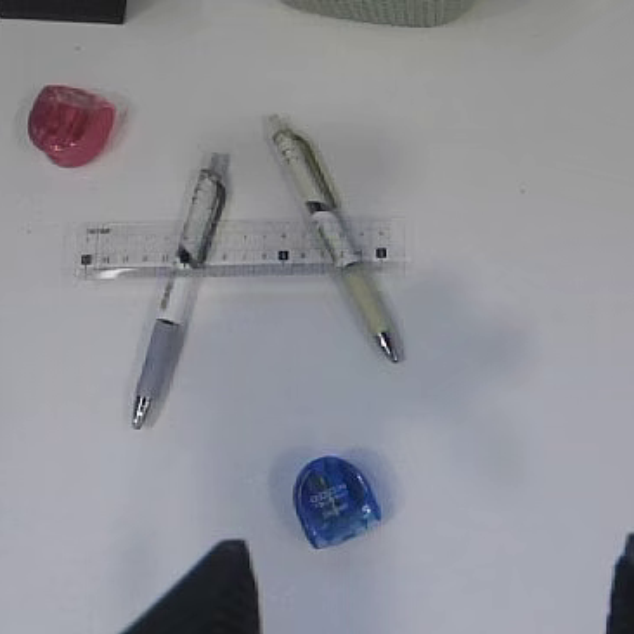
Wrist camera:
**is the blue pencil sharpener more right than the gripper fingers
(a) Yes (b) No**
b

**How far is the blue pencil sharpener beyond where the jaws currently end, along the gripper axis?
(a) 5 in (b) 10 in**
b

